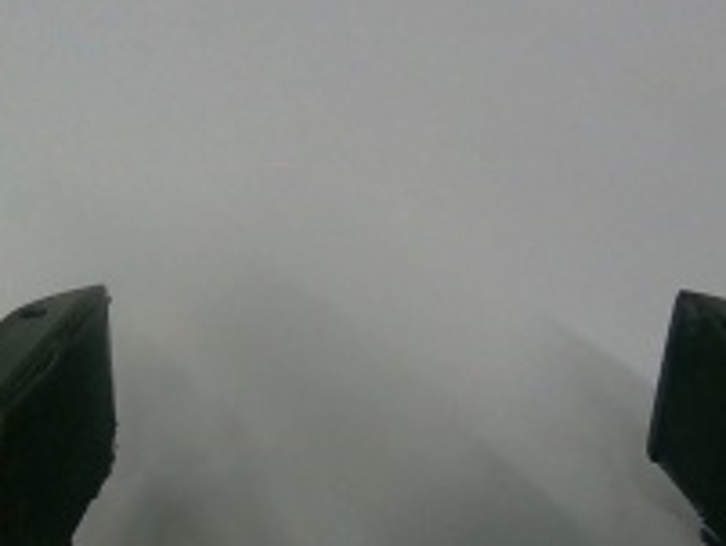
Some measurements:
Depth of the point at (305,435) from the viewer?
Approx. 13.3 cm.
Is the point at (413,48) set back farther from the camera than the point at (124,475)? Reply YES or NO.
YES.
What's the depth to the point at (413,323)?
Approx. 14.8 cm.
